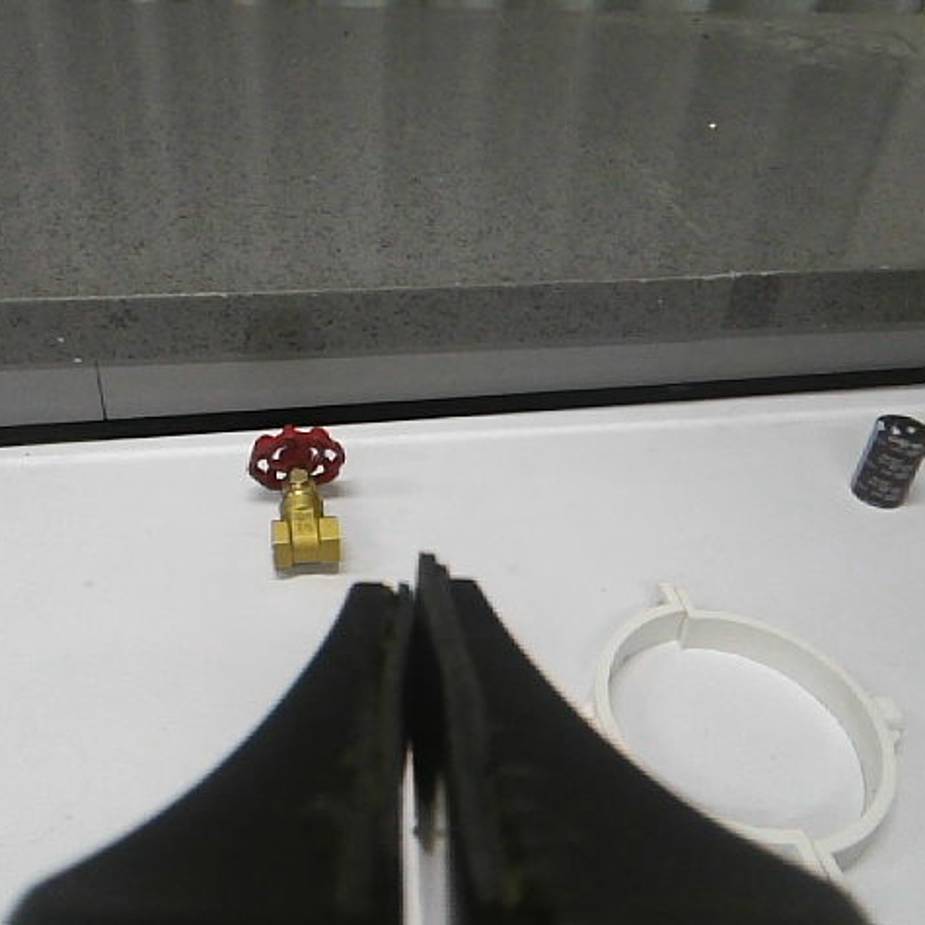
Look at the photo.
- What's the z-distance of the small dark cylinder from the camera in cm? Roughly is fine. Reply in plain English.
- The camera's distance to the small dark cylinder comes out to 51 cm.
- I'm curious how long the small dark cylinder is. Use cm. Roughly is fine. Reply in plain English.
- The span of the small dark cylinder along its longest direction is 5 cm.
